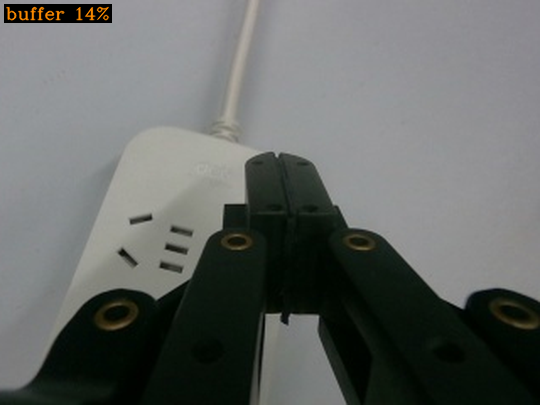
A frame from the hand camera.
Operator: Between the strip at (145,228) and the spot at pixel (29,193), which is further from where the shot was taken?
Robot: The spot at pixel (29,193).
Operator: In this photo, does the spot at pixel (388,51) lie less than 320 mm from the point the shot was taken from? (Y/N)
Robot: Y.
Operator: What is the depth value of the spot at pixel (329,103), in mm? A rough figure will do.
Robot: About 205 mm.
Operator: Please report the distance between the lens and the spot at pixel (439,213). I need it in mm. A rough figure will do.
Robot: About 193 mm.
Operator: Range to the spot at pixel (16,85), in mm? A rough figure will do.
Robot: About 166 mm.
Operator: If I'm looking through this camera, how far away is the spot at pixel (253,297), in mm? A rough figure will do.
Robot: About 61 mm.
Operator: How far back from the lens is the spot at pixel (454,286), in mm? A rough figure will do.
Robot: About 179 mm.
